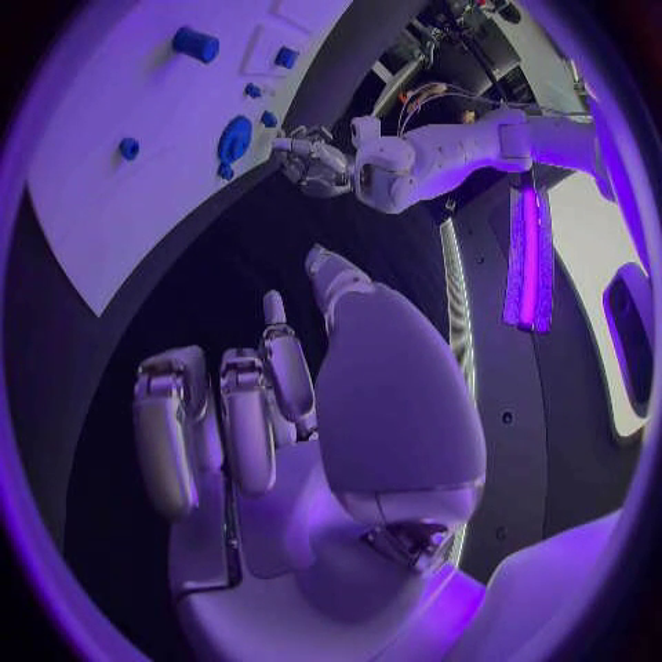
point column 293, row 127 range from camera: 32cm
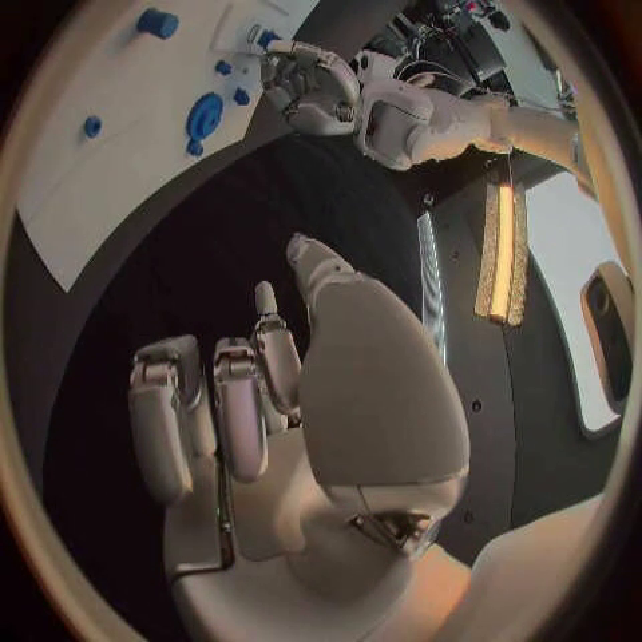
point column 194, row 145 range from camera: 18cm
